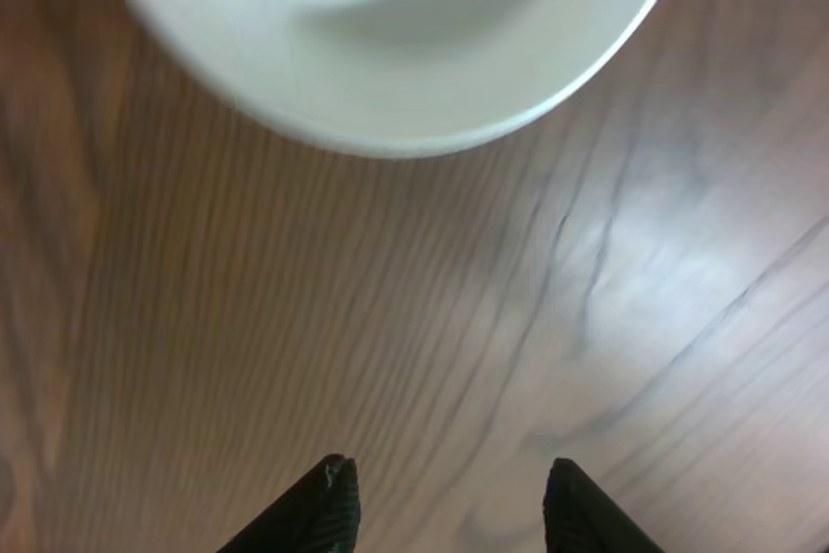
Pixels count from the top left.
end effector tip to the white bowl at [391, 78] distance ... 12 cm
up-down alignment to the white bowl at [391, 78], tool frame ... up by 6 cm
